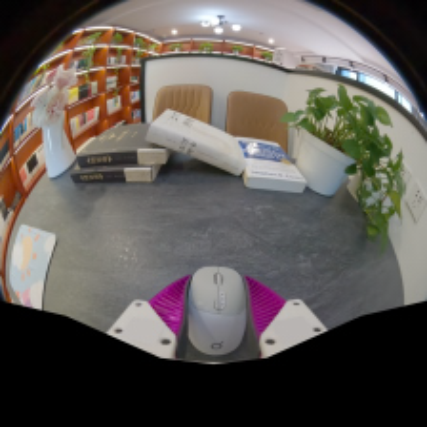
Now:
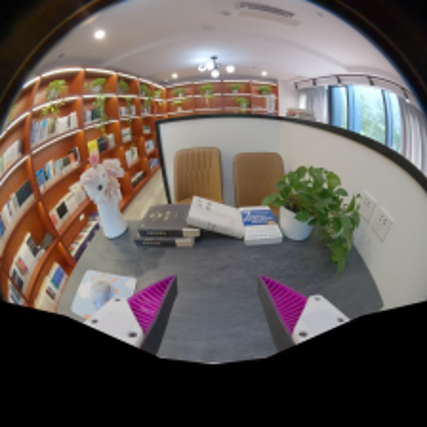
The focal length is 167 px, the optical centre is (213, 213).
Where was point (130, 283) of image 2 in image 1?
[49, 242]
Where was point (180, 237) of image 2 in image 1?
[133, 164]
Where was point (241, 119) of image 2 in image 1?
[240, 62]
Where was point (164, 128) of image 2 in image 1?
[151, 65]
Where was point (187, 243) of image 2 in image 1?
[143, 174]
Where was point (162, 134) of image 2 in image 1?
[147, 71]
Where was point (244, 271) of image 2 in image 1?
[247, 234]
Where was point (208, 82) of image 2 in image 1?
[208, 41]
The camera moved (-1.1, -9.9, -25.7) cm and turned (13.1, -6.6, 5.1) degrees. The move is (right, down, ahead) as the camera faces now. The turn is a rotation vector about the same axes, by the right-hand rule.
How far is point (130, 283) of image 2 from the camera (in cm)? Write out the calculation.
Same point in image 1: (49, 242)
Lens distortion: too large to triangulate
Depth by eye ~ 45.4 cm
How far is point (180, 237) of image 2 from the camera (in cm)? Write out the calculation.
Same point in image 1: (133, 164)
Lens distortion: too large to triangulate
Depth by eye ~ 58.9 cm
